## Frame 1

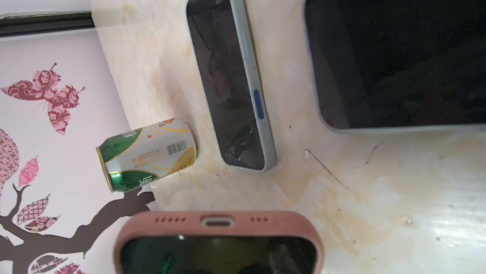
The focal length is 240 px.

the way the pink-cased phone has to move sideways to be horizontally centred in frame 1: right.
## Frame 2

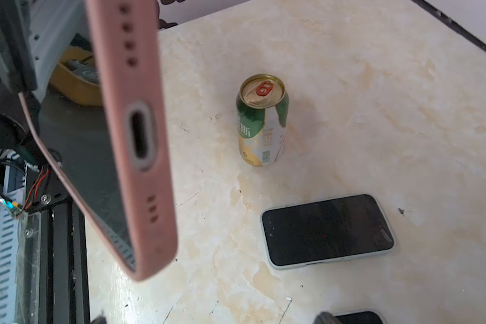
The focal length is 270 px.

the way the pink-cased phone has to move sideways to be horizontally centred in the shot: right.
